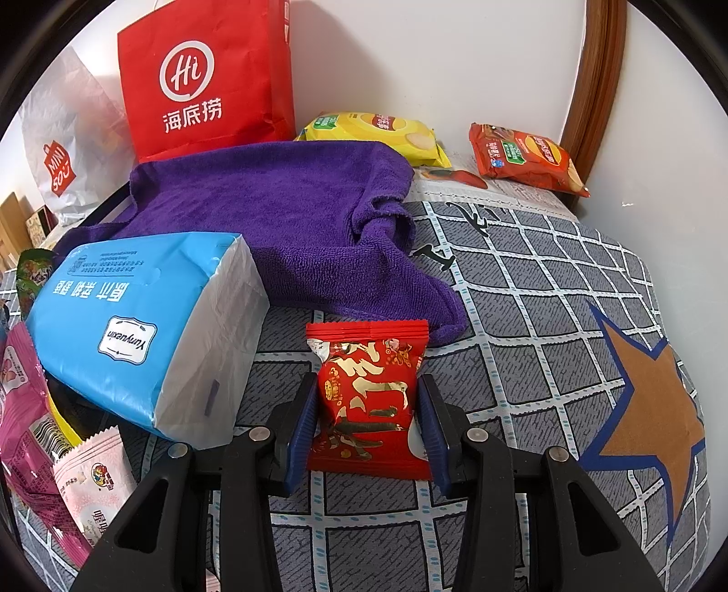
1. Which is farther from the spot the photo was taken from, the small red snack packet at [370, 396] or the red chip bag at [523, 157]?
The red chip bag
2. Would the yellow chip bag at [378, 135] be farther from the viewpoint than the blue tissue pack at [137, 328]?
Yes
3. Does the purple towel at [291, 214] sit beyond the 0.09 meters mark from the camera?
Yes
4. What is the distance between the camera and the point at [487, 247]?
19.5 centimeters
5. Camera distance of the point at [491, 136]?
31.3 centimeters
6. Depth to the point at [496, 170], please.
30.7 centimeters
